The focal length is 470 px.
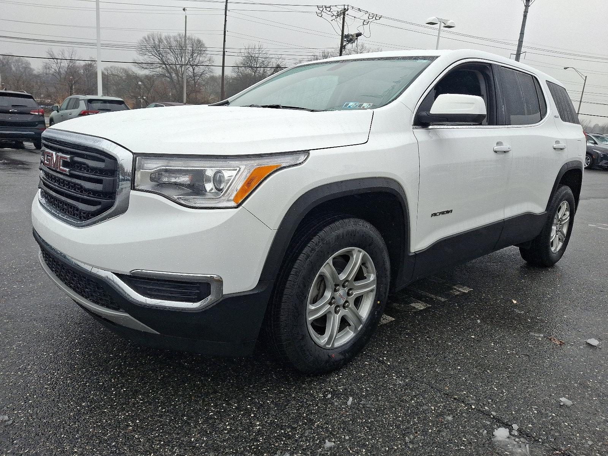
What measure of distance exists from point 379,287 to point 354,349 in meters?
0.37

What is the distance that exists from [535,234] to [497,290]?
0.62 meters

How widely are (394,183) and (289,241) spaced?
0.76 m

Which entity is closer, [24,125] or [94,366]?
[94,366]

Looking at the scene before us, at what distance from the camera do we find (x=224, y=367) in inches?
100

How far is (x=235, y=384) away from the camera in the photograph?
2381 millimetres

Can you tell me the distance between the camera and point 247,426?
2070 mm

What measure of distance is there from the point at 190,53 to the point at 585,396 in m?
58.2

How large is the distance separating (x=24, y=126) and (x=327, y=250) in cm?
1325

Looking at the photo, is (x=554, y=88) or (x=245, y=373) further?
(x=554, y=88)

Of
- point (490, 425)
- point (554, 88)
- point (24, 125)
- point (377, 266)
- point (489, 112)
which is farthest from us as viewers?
point (24, 125)

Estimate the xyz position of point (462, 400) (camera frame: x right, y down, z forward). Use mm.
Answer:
(778, 846, 2326)

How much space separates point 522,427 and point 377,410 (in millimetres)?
647

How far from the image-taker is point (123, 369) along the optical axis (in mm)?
2457

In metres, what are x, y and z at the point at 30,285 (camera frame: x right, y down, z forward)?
(-2.04, 0.43, 3.55)

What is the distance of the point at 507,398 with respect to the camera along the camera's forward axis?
2365 millimetres

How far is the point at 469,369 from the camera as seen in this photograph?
2629 mm

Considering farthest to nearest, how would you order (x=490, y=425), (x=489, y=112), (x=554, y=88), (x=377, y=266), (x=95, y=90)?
(x=95, y=90)
(x=554, y=88)
(x=489, y=112)
(x=377, y=266)
(x=490, y=425)

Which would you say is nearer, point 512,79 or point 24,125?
point 512,79

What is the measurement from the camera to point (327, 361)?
2.44 m

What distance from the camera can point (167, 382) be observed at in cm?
237

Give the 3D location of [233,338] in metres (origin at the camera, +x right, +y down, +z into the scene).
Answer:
(-0.31, 0.48, 2.08)

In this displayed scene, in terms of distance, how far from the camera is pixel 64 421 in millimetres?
2027
